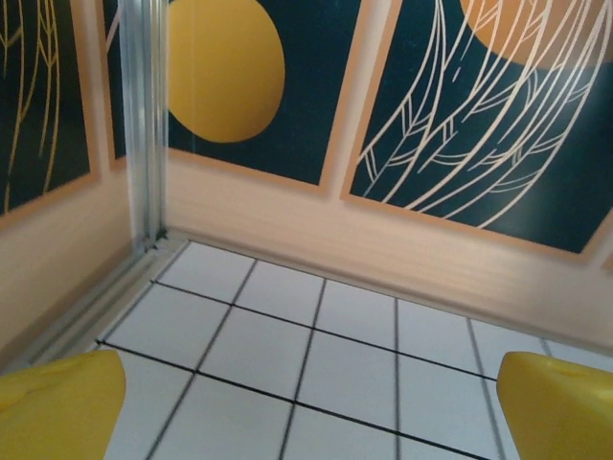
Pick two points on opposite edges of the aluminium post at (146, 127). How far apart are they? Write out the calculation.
Actual size ~ 5.4 cm
Opposite edges: (124, 127), (168, 127)
Size in pixels = 168 - 124 = 44 px
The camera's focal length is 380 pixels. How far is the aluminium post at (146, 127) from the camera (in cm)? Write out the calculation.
Depth = focal length * actual size / size in pixels = 380 * 5.4 / 44 = 46.6 cm
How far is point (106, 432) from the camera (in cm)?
8.7
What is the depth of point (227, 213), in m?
0.547
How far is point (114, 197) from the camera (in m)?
0.486
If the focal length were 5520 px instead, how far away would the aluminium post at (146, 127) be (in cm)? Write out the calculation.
Depth = focal length * actual size / size in pixels = 5520 * 5.4 / 44 = 677.5 cm
